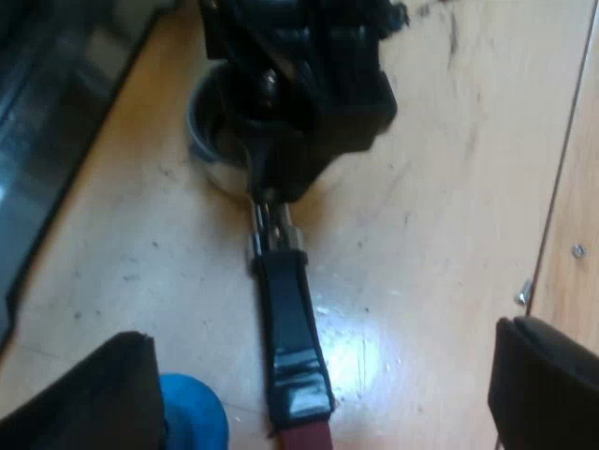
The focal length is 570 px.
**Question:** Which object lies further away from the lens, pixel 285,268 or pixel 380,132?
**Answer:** Pixel 285,268

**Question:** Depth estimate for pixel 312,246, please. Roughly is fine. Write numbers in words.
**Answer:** Twenty-seven centimetres

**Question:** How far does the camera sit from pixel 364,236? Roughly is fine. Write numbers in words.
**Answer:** Twenty-seven centimetres

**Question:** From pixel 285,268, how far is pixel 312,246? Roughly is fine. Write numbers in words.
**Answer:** Three centimetres

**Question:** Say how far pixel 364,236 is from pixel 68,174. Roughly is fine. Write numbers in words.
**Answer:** Fourteen centimetres

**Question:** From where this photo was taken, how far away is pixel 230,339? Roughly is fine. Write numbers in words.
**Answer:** Twenty-five centimetres

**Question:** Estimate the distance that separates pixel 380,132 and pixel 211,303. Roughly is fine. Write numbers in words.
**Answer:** Thirteen centimetres

